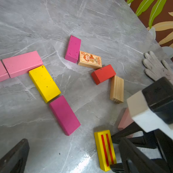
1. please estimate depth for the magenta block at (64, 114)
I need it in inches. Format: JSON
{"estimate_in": 6.8}
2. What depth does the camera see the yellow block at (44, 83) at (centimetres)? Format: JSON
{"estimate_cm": 17.7}
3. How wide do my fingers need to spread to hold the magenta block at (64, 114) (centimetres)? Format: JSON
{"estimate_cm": 3.0}
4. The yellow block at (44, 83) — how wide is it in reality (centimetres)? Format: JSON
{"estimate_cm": 3.2}
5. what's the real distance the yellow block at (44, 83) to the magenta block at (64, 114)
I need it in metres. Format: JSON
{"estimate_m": 0.062}
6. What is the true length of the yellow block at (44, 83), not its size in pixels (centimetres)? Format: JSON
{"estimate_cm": 6.1}
